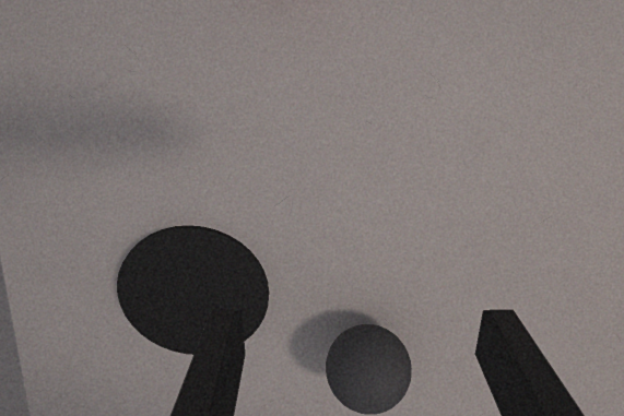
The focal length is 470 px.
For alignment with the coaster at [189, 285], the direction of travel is left.
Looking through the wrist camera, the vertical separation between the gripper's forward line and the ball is 5.0 inches down.
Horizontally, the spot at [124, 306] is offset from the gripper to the left.
